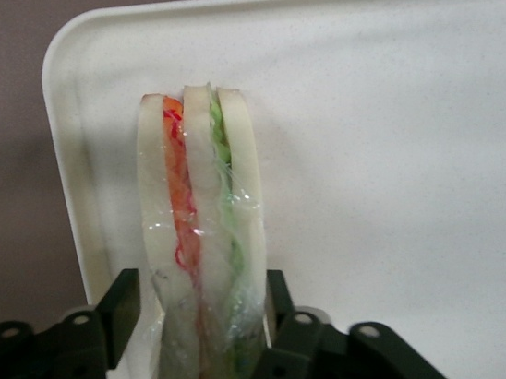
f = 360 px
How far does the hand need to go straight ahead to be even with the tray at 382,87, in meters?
0.019
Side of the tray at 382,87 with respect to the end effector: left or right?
right
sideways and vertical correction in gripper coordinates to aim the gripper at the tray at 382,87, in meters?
right: 0.084, up: 0.090
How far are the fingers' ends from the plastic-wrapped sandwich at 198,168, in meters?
0.059
